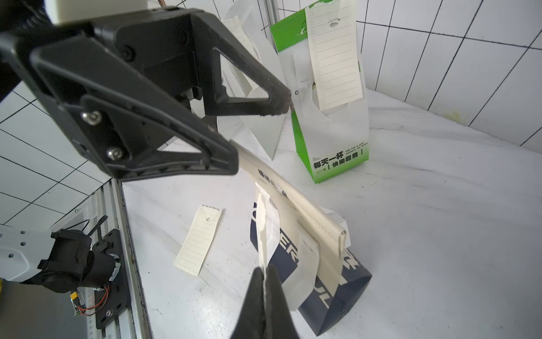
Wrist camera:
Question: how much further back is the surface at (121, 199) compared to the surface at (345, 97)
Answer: Approx. 26.2 centimetres.

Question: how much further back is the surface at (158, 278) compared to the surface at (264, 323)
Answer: Approx. 33.1 centimetres.

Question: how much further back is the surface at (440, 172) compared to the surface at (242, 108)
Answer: Approx. 19.8 centimetres.

